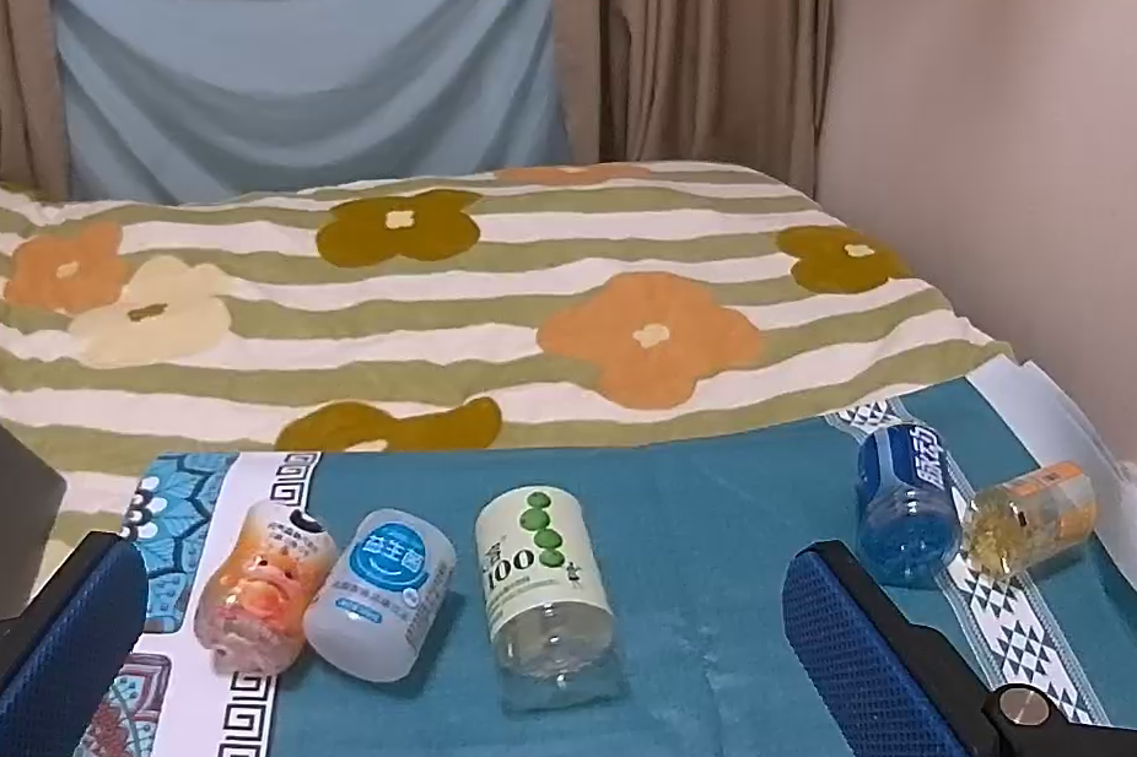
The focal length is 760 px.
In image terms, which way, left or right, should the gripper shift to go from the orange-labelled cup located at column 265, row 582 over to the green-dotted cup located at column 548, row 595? right
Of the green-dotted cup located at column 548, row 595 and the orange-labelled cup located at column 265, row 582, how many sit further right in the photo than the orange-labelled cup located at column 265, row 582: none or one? one
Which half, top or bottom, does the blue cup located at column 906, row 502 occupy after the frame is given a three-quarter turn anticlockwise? bottom
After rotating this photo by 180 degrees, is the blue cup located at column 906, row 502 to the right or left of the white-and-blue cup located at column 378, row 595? left
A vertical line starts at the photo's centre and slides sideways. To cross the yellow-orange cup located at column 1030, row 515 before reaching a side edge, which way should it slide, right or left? right
